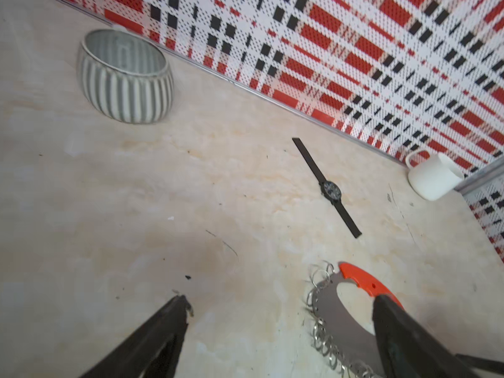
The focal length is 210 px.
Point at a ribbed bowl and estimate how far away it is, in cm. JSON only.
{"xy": [125, 76], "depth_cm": 23.4}
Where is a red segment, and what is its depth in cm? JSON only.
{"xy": [402, 14], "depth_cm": 41.2}
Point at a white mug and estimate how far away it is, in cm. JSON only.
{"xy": [434, 177], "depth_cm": 51.7}
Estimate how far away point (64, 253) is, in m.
0.188
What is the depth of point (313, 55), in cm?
47.4
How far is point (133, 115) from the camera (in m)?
0.268
